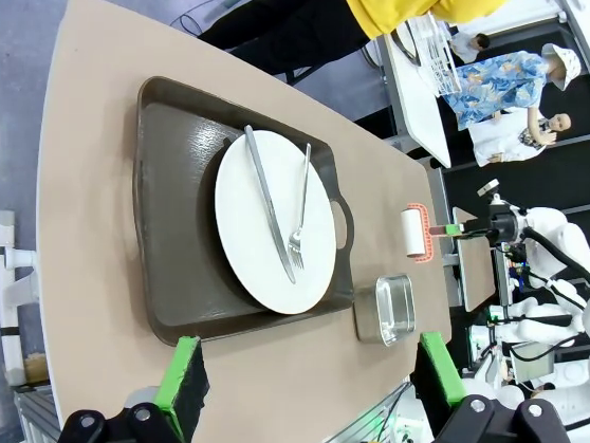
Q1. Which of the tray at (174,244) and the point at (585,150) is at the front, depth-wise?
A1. the tray at (174,244)

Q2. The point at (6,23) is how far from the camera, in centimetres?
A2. The camera is 94.8 centimetres from the point at (6,23).

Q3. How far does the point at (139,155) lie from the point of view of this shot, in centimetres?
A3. Around 35.7 centimetres.

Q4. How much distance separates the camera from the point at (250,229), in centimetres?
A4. Maybe 47.8 centimetres.

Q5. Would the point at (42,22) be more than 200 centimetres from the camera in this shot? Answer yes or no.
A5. No

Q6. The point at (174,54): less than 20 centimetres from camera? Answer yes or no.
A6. No

